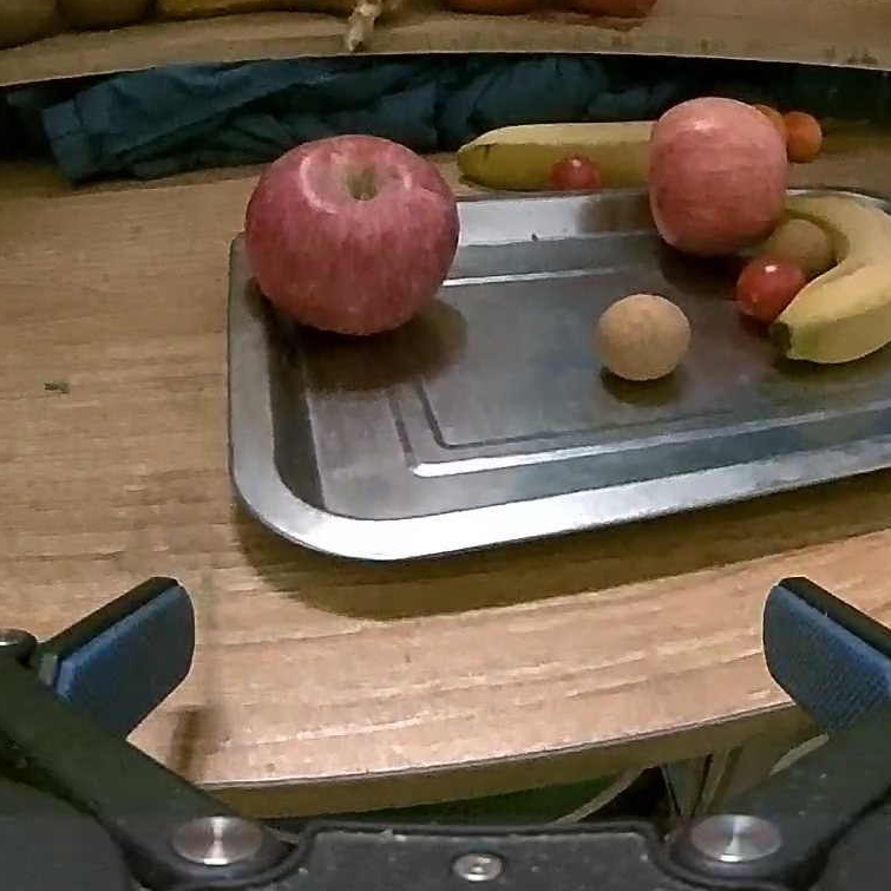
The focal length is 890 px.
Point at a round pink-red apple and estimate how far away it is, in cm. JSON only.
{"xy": [353, 228], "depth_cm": 25.0}
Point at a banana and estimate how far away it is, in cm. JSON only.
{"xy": [865, 302], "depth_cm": 26.2}
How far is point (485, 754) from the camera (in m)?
0.15
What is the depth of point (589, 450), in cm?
23.1
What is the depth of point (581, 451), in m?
0.23
